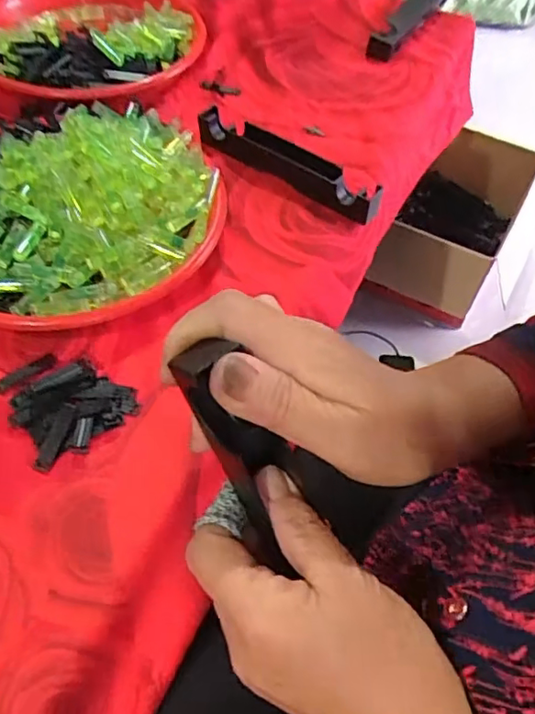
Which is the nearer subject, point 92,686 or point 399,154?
point 92,686

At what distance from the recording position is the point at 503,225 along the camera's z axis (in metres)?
1.303

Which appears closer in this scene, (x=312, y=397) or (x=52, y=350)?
(x=312, y=397)

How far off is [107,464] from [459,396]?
22.7 centimetres

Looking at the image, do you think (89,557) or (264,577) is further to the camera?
(89,557)

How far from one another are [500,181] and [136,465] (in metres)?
1.278

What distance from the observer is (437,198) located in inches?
49.06

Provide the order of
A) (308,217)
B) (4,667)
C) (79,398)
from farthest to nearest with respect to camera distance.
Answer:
(308,217) > (79,398) > (4,667)

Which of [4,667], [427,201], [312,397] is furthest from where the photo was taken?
[427,201]

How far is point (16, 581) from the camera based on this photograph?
0.338 metres

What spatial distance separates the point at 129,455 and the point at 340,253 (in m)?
0.255

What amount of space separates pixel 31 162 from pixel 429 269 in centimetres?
74.8

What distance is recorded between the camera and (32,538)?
1.159 ft

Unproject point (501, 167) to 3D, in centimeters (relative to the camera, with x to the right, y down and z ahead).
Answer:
(53.5, -43.3, 136.1)

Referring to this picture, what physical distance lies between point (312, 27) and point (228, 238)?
37.5 centimetres

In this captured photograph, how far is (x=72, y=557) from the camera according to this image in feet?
1.142

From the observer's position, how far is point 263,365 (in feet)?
0.760

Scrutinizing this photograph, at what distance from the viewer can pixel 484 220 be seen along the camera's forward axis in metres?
1.289

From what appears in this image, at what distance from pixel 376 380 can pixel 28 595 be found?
24.0cm

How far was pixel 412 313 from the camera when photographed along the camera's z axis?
3.574 ft

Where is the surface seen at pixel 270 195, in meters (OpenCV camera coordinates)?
(0.002, -0.148, 0.541)

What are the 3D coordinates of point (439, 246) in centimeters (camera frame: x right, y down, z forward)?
(29.6, -19.0, 102.3)

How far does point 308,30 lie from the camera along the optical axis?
0.705 metres
